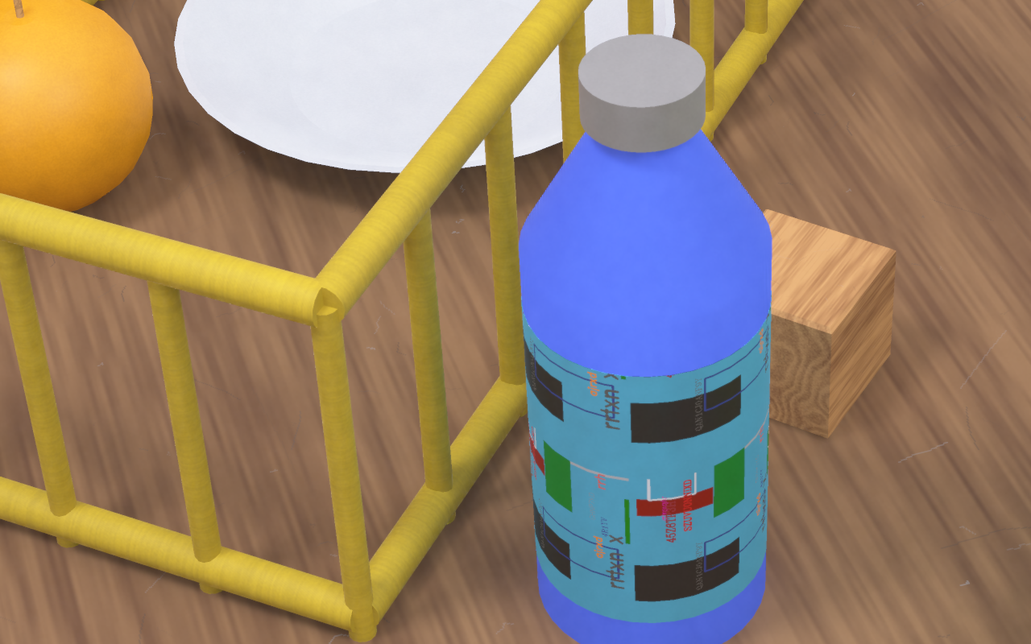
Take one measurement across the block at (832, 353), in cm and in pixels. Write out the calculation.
Actual size ≈ 5.8 cm
Opposite edges: (829, 228), (835, 428)
Size in the image = √((835 - 829)² + (428 - 228)²) = 200 px
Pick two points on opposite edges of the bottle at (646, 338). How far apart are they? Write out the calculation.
Actual size ≈ 6.1 cm
Opposite edges: (523, 338), (770, 338)
Size in the image = 770 - 523 = 247 px
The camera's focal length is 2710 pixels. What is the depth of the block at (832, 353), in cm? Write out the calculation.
Depth = focal length × actual size / size in the image = 2710 × 5.8 / 200 = 78.6 cm
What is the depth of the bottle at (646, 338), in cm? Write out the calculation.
Depth = focal length × actual size / size in the image = 2710 × 6.1 / 247 = 66.9 cm
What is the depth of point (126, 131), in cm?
85.9
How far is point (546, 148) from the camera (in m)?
0.902
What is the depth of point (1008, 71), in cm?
92.3
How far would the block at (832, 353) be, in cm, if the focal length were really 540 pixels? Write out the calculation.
Depth = focal length × actual size / size in the image = 540 × 5.8 / 200 = 15.7 cm
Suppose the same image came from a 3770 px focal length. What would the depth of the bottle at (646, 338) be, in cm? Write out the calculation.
Depth = focal length × actual size / size in the image = 3770 × 6.1 / 247 = 93.1 cm
